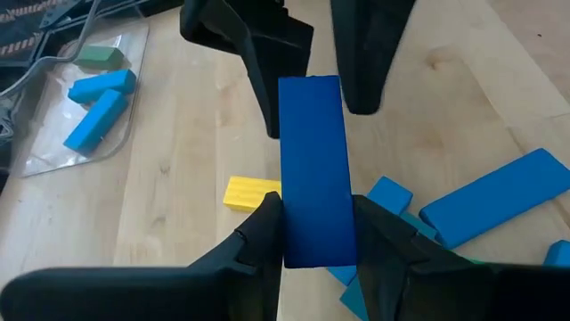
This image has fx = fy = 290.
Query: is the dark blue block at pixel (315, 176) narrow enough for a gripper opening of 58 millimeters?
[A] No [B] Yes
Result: B
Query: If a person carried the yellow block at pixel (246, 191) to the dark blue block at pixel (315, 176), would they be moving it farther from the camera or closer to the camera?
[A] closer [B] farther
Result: A
